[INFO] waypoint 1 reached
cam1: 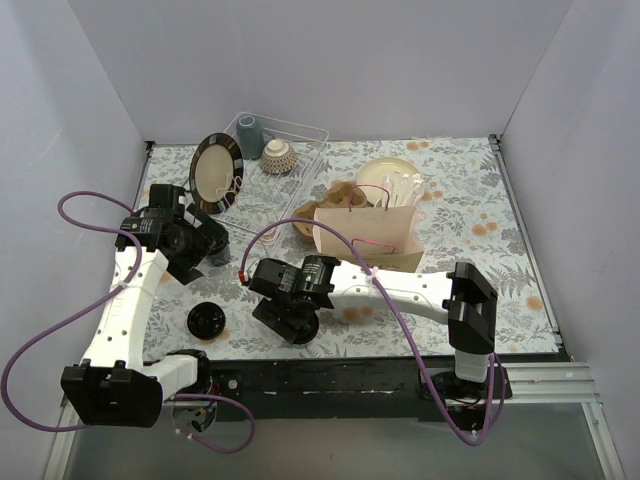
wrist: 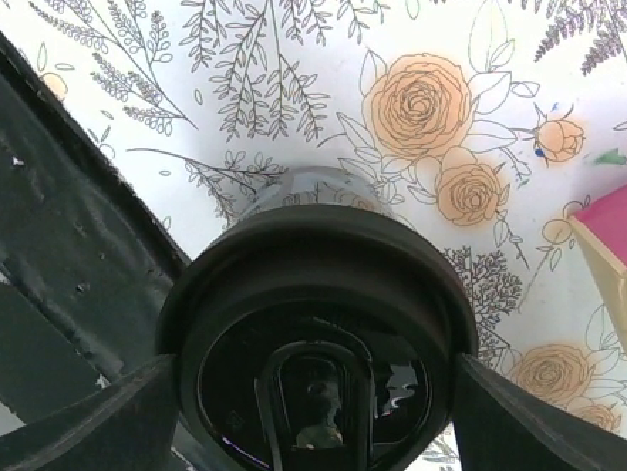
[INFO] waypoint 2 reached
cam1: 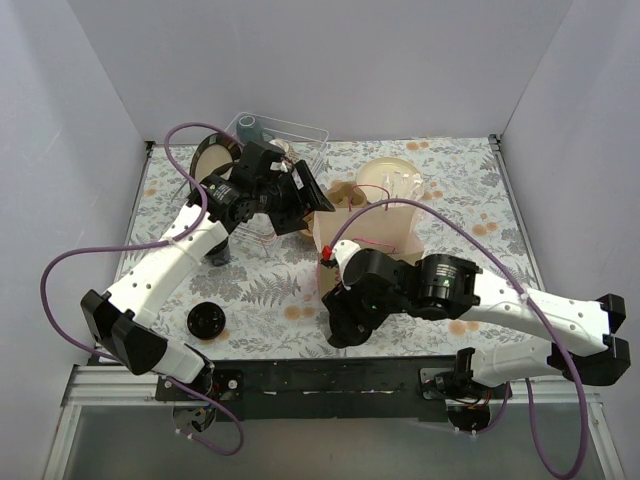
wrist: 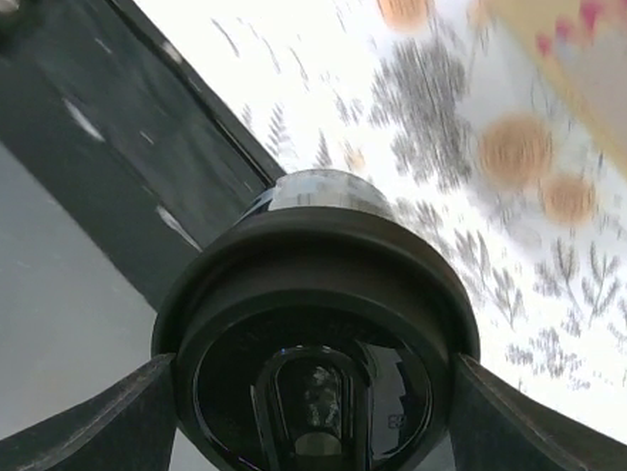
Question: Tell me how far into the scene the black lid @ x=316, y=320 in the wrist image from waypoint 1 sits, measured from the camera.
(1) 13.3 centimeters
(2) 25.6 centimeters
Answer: 1

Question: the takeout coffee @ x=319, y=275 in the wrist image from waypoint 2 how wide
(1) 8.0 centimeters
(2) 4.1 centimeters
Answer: 1

